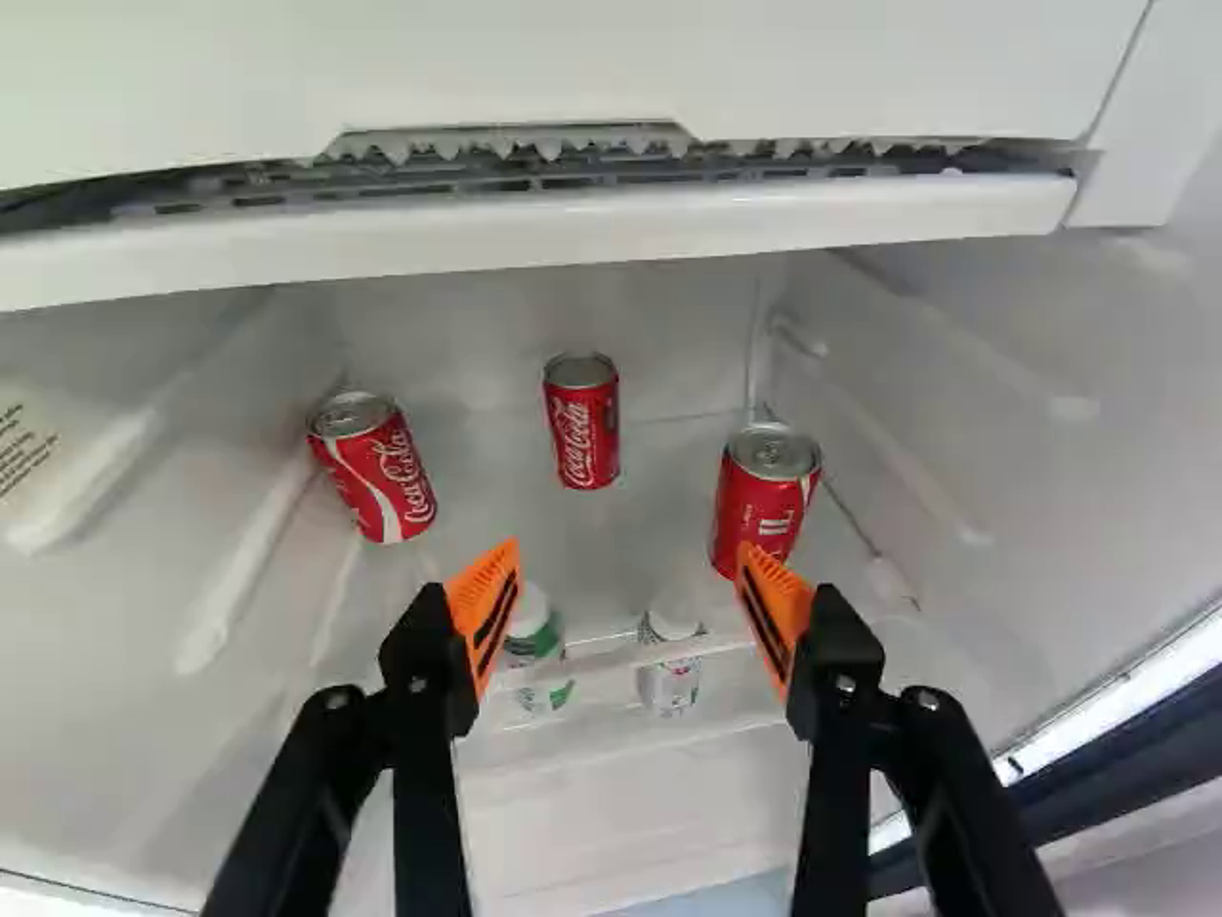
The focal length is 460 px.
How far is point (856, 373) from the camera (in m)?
0.334
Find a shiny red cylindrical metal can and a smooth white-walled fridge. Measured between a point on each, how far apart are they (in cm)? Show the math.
Shiny red cylindrical metal can: at (583, 419), depth ~ 34.2 cm
Smooth white-walled fridge: at (993, 342), depth ~ 22.6 cm
Gap across the image ~ 21.9 cm
Depth gap = 34.2 - 22.6 = 11.6 cm
Total distance = sqrt(gap across the image**2 + depth gap**2) = sqrt(21.9**2 + 11.6**2) = 24.8 cm
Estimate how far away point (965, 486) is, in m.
0.256
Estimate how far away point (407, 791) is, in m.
0.094
